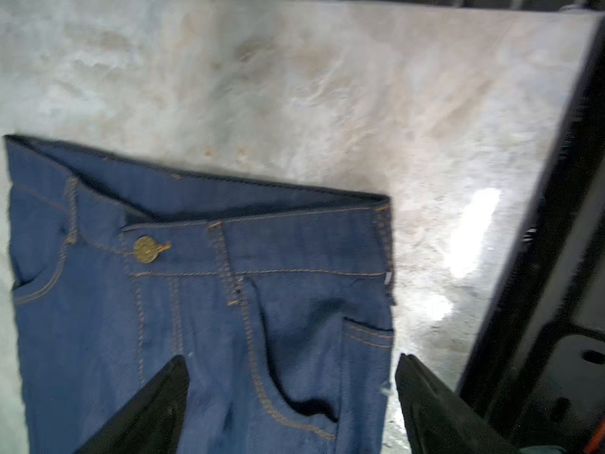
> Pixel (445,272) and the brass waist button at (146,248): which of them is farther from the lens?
The brass waist button at (146,248)
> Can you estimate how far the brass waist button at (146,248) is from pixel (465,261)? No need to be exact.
229 mm
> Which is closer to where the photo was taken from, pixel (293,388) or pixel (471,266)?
Pixel (471,266)
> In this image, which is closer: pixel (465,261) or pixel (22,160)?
Pixel (465,261)
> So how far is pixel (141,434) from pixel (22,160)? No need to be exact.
283 mm
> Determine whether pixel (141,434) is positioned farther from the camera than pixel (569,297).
No
